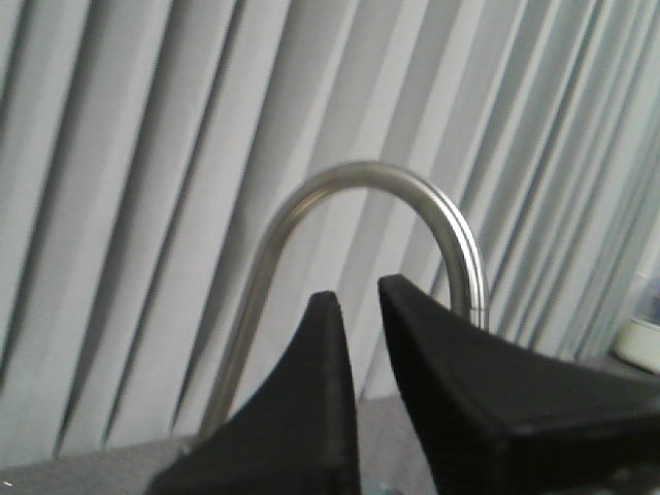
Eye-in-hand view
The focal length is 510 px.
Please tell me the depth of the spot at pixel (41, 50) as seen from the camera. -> Around 42.3 cm
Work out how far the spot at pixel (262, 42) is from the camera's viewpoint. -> Around 54.8 cm
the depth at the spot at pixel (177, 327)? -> Around 60.1 cm
